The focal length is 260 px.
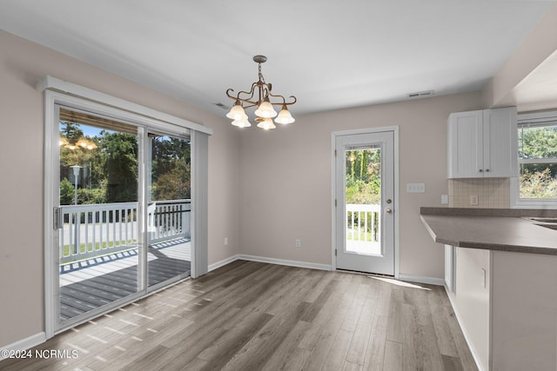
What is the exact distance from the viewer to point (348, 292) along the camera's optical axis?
326cm

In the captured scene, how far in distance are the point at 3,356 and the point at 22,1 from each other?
8.38 feet

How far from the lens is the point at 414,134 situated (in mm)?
3646

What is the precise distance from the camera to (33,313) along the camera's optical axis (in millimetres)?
2158

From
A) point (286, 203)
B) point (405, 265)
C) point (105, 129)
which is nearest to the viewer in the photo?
point (105, 129)

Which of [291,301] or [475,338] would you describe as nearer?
[475,338]

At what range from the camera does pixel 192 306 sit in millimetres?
2900

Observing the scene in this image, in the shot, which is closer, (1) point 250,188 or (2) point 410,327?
(2) point 410,327

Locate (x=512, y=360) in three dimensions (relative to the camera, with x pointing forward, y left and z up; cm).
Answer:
(154, -138, -104)

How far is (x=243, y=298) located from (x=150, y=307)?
1.02 metres

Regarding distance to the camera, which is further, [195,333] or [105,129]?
[105,129]

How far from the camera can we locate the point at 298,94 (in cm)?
343

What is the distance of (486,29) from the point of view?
2035 millimetres

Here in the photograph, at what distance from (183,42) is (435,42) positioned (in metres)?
2.15

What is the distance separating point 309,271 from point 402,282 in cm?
133

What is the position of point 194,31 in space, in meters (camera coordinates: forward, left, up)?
(2.08, 0.67, 1.23)

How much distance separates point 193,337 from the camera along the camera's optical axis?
228 centimetres

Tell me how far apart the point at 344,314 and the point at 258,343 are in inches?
38.9

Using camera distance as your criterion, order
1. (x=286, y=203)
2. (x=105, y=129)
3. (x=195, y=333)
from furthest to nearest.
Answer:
(x=286, y=203), (x=105, y=129), (x=195, y=333)

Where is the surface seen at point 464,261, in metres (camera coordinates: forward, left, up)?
(2.27, -1.62, -0.67)

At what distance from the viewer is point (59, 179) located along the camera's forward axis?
7.82ft

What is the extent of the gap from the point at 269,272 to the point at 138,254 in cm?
188

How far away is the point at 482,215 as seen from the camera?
305 centimetres
